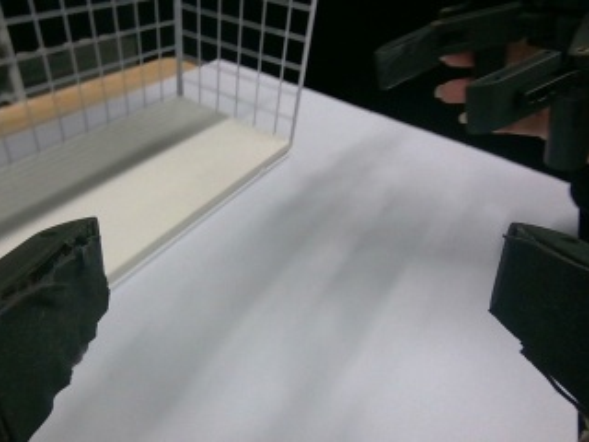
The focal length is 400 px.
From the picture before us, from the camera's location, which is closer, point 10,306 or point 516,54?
point 10,306

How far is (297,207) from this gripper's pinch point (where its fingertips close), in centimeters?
24.1

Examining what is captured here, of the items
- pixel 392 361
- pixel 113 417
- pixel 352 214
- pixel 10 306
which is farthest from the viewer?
pixel 352 214

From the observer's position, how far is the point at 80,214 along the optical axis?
0.283m

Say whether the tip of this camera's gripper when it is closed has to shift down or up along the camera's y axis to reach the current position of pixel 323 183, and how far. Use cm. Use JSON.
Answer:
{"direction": "up", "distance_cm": 4.4}

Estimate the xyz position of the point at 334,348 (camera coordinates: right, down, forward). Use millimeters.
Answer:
(24, 79, 249)

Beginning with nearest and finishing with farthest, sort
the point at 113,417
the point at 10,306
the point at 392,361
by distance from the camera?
1. the point at 10,306
2. the point at 113,417
3. the point at 392,361

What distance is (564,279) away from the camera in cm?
7.7

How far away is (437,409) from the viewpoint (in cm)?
23.0

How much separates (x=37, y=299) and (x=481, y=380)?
10.10 inches

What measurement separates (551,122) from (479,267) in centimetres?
12.0

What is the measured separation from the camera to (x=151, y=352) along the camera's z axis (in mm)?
226

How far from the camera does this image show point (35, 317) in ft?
0.203

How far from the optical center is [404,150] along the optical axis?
46.5 centimetres

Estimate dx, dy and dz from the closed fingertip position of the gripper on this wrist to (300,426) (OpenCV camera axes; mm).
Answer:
(3, 100, 96)

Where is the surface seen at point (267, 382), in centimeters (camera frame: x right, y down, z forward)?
(-1.5, 9.1, 22.5)

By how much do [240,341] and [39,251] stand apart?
18.8 cm

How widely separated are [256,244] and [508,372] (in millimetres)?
186

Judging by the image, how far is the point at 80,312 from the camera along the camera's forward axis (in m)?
0.075

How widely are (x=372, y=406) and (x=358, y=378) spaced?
17 mm

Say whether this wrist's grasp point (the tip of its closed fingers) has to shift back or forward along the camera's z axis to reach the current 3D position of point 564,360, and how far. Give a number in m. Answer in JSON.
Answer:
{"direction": "back", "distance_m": 0.036}

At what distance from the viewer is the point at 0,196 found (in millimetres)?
285

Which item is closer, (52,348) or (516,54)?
(52,348)

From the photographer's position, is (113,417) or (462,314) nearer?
(113,417)

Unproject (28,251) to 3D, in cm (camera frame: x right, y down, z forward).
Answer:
(-4.8, 0.5, 6.8)

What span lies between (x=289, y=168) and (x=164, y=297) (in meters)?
0.193

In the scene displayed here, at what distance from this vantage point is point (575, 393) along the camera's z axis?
76mm
